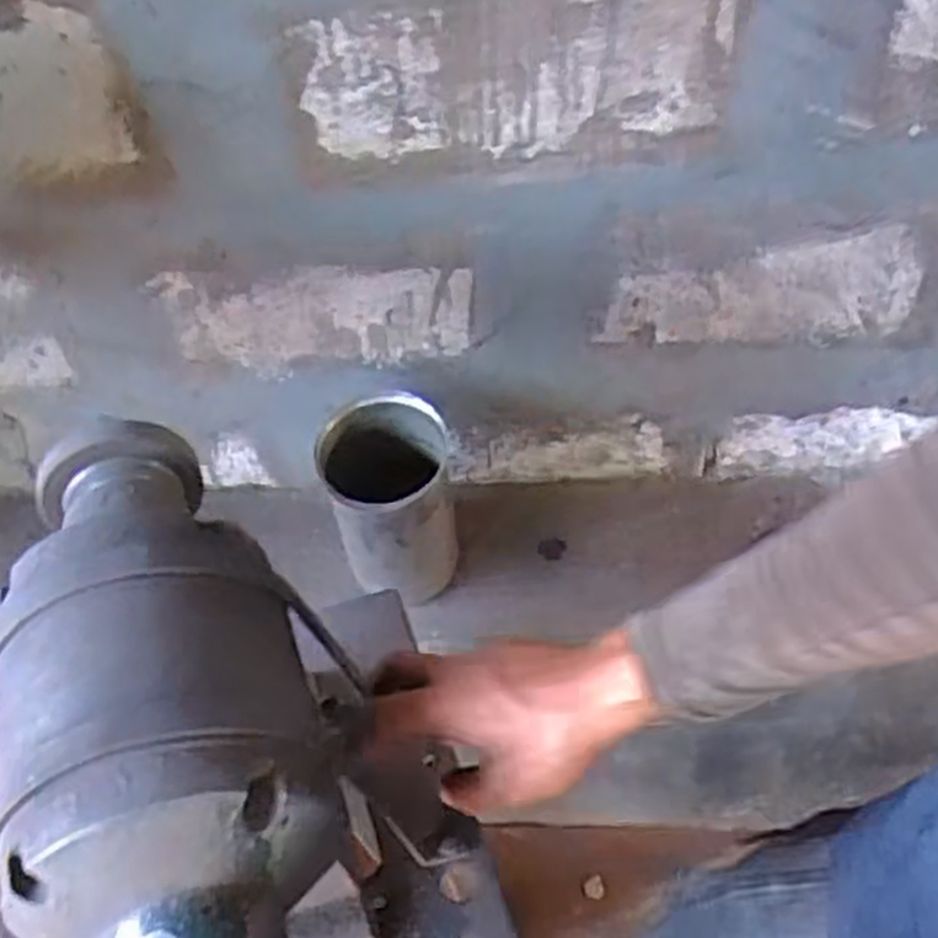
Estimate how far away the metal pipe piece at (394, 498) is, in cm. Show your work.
Opposite edges: (362, 399), (431, 600)
Actual size ≈ 20.7 cm
Size in pixels = sqrt((431 - 362)^2 + (600 - 399)^2) = 213 px
Focal length ≈ 980 px
Depth = focal length * actual size / size in pixels = 980 * 20.7 / 213 = 95.2 cm
